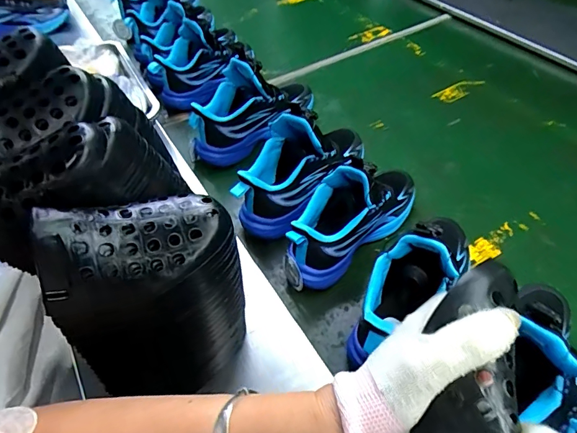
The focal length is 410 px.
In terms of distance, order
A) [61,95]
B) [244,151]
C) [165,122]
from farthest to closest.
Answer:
[165,122] > [244,151] > [61,95]

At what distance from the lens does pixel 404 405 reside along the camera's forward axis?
8.24 inches

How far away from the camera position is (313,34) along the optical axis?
1187 millimetres

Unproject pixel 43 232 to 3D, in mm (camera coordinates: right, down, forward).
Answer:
(-173, 11, 295)

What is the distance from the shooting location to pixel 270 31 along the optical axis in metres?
1.14

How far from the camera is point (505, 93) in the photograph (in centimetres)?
79.9

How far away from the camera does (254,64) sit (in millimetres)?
650

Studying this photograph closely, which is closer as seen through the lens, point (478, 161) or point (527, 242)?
point (527, 242)

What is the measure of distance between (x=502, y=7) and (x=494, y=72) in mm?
323

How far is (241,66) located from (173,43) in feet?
0.96

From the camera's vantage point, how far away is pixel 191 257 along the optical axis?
329mm

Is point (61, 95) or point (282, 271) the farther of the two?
point (282, 271)

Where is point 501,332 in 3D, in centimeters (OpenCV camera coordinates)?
(11.2, 6.1, 21.0)

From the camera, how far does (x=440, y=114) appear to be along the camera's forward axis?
2.493 ft

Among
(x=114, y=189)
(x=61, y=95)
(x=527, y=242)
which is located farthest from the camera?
(x=527, y=242)

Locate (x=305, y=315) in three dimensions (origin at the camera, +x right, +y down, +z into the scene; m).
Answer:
(0.022, 0.129, 0.528)

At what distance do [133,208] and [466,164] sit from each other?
1.802 ft

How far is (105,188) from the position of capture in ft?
1.16

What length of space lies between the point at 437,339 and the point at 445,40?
930mm

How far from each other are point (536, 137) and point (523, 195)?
150 millimetres

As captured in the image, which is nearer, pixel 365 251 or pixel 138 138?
pixel 138 138

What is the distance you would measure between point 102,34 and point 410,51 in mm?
870

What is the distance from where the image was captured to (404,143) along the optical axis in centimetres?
71.4
